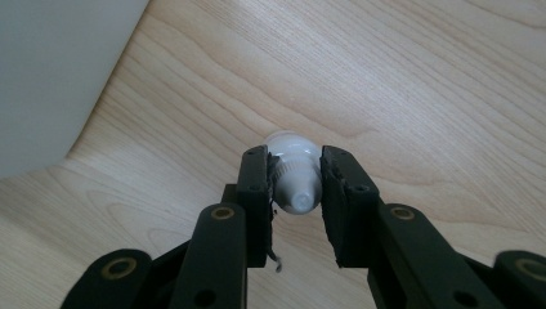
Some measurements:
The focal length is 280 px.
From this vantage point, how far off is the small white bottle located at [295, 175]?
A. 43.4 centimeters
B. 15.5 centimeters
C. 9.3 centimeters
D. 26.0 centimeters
C
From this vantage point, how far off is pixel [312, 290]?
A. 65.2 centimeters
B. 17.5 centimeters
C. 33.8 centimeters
B
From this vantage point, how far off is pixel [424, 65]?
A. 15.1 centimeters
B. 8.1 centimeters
A
